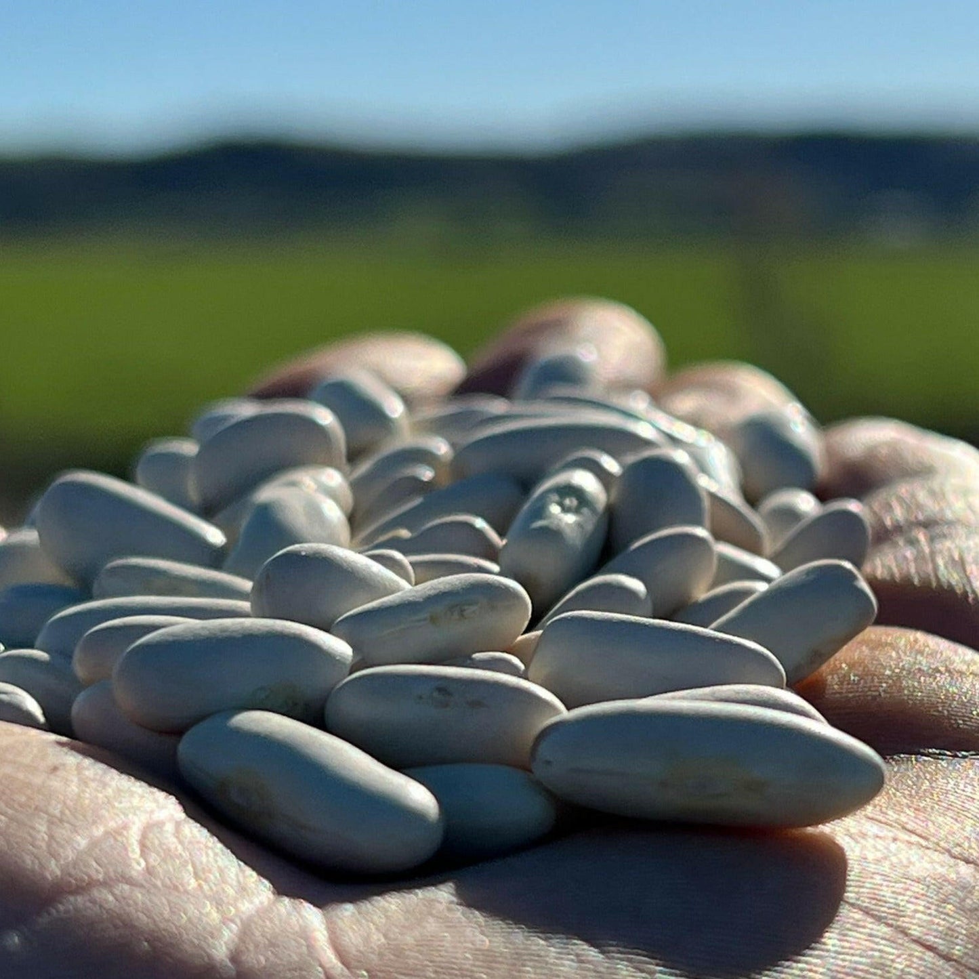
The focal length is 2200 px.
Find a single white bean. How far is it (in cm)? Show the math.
Pixel: (707, 763)
Opposite edges: (534, 751), (883, 778)
Span in pixels = sqrt((883 - 534)**2 + (778 - 751)**2) = 350 px
Real span ~ 1.6 cm
Depth = focal length * real span / span in pixels = 2200 * 1.6 / 350 = 10.1 cm
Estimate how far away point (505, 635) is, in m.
0.114
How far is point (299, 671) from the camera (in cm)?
10.8
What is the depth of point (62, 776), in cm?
10.2
